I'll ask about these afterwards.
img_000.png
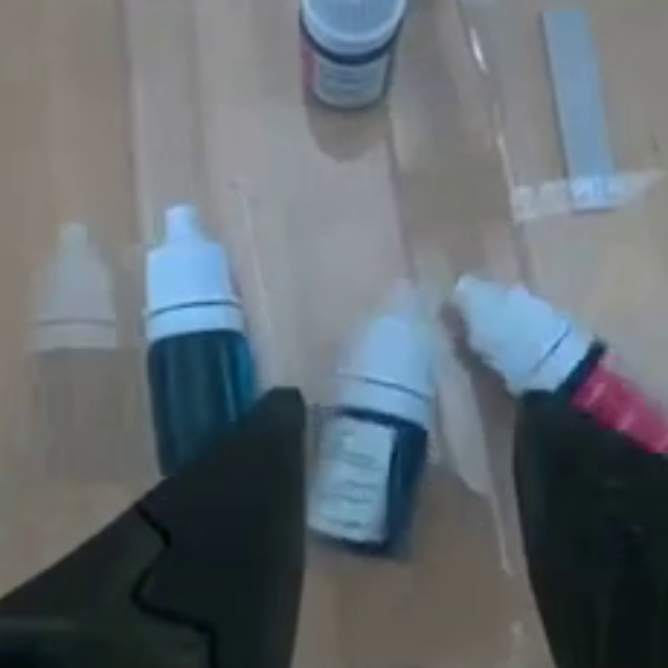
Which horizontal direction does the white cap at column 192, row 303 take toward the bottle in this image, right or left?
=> right
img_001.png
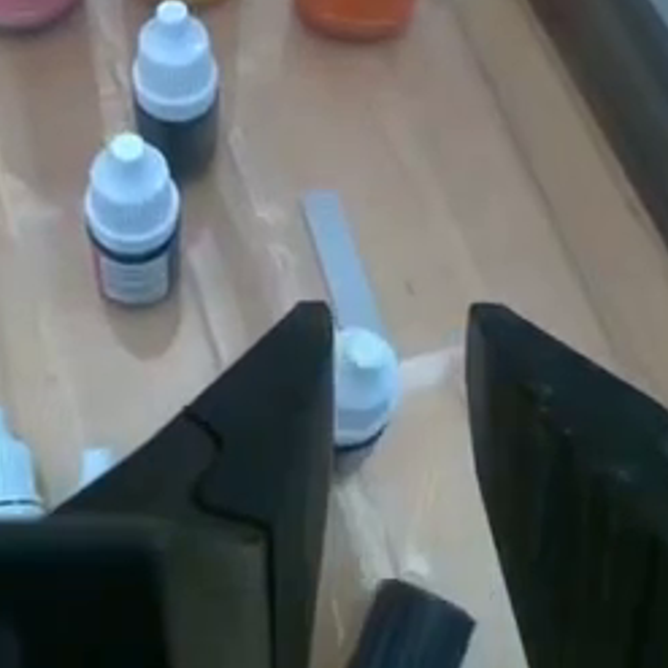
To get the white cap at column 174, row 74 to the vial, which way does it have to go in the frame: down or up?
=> down
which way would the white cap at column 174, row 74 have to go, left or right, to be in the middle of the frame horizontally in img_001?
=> right
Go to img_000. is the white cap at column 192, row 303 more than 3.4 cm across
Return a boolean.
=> false
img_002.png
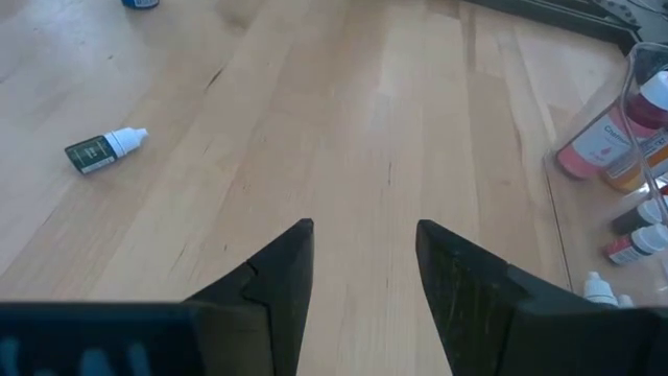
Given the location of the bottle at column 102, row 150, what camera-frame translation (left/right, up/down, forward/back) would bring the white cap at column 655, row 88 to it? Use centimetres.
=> left 36.6, down 4.2, back 0.8
